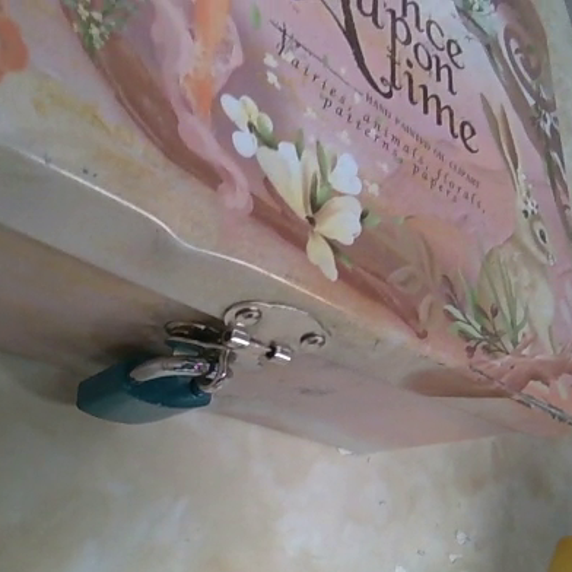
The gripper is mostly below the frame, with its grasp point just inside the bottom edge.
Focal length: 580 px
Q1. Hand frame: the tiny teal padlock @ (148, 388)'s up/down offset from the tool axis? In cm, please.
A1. up 0.8cm

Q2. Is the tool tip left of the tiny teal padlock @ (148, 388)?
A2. no

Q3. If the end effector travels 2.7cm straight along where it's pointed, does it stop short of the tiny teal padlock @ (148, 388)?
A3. yes

